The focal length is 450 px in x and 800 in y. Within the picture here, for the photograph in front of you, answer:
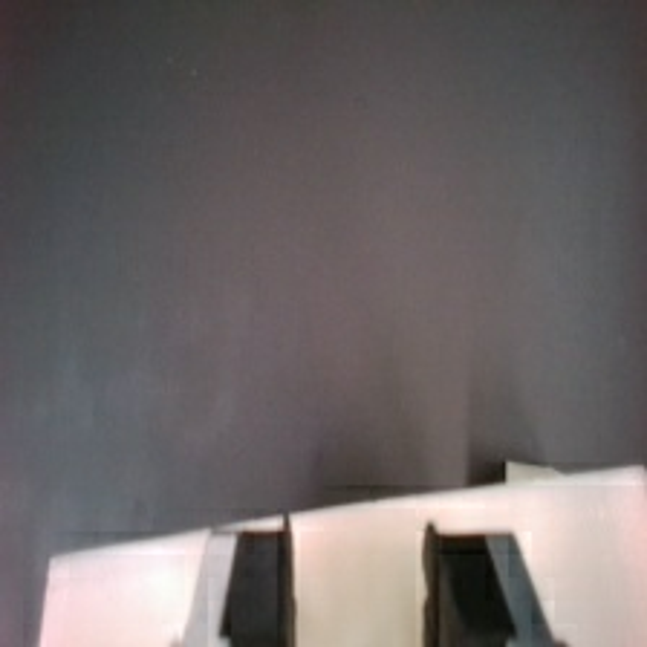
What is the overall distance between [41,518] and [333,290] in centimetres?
14.4

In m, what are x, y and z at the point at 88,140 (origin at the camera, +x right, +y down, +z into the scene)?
(-0.111, -0.046, 0.212)

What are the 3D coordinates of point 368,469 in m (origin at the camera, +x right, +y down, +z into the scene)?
(0.018, 0.039, 0.208)

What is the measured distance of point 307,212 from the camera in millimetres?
212

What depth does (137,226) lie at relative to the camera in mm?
211

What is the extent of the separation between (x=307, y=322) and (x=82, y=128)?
0.380 ft

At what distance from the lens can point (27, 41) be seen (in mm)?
214

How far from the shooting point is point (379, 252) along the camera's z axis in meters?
0.212

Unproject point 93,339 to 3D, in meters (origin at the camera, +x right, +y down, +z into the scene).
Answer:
(-0.107, 0.005, 0.209)

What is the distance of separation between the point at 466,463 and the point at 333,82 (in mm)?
117

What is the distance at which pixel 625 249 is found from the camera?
0.213m

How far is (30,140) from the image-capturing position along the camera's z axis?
21.2 cm

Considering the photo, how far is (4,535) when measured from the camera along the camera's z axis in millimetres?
206

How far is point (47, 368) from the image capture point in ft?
0.685

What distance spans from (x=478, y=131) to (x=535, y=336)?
60 mm

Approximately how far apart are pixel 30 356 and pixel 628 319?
0.275 metres

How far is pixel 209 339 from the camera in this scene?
0.687ft

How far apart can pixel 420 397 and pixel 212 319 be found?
0.321 ft
